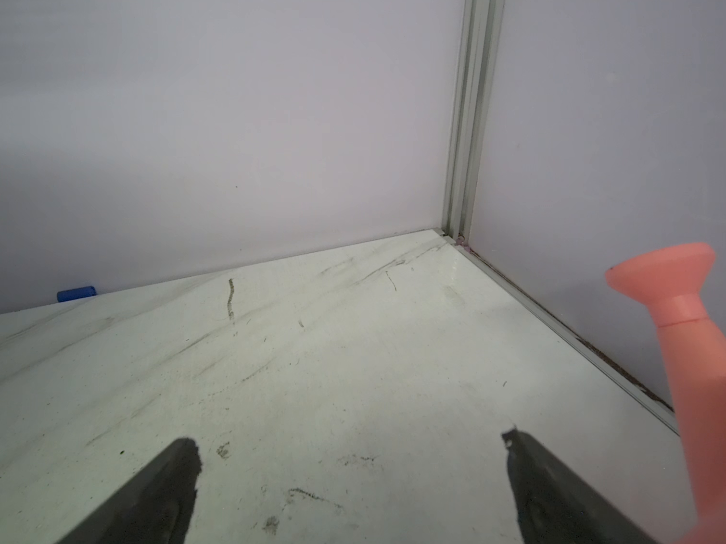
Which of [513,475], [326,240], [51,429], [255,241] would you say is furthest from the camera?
[326,240]

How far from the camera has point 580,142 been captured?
1.032ft

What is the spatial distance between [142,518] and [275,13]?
1.252 ft

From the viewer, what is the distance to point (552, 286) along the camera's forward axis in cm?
38.0

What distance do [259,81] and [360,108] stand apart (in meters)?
0.118

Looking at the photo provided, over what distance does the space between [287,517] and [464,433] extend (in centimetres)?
11.9

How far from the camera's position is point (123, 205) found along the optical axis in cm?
34.7

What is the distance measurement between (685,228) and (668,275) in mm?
140

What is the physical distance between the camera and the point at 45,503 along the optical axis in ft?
0.600

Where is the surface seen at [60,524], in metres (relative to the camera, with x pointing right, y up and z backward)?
(-0.169, -0.132, -0.175)

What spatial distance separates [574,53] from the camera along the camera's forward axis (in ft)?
0.990

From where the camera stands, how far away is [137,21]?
0.918 feet

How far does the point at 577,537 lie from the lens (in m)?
0.069

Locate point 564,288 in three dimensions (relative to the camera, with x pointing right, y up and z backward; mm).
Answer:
(218, -16, -365)

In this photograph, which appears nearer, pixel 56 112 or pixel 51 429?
pixel 51 429

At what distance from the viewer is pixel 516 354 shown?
0.908ft

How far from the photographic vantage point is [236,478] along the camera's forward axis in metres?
0.196

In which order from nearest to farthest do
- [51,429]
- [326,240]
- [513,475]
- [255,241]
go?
[513,475], [51,429], [255,241], [326,240]

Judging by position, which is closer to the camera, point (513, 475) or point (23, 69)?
point (513, 475)

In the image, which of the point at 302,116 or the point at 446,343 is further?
the point at 302,116

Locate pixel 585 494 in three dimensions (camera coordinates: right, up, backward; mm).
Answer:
(46, -43, -70)

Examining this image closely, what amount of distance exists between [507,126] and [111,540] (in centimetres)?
44.8

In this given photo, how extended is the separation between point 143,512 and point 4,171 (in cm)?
40.2
